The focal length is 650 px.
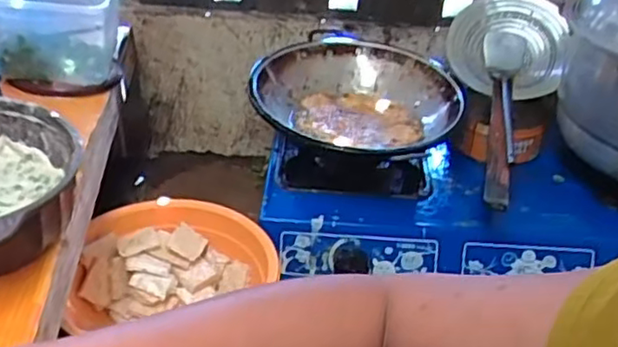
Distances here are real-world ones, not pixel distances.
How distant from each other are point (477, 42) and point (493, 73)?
8.0 centimetres

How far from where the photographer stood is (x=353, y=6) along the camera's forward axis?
1.16 metres

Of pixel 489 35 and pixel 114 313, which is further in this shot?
pixel 489 35

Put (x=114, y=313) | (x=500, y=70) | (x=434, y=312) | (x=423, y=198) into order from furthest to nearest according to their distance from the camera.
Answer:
(x=500, y=70) > (x=423, y=198) > (x=114, y=313) > (x=434, y=312)

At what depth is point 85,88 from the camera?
86.9cm

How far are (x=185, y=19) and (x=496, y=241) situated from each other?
2.126 ft

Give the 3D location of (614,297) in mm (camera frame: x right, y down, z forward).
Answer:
(146, 59, 308)

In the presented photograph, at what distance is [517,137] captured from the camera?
37.99 inches

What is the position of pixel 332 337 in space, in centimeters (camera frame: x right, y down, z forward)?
(1.3, 9.7, 37.9)

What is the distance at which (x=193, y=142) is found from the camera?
1.26 m

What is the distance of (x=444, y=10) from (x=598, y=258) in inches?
20.44

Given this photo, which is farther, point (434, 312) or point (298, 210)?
point (298, 210)

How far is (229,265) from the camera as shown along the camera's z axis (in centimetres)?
87.3

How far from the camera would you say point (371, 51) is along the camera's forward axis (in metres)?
1.07

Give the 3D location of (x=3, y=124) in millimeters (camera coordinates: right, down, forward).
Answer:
(-321, -51, 677)

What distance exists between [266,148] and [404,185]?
394mm

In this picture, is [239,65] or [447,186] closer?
[447,186]

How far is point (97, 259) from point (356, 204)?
34.6 cm

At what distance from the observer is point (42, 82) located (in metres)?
0.85

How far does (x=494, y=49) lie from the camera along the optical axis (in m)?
1.08

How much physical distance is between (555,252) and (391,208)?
22.1cm

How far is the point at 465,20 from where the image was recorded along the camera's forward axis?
112.4 cm

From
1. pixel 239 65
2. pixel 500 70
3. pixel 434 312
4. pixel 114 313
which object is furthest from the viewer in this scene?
pixel 239 65
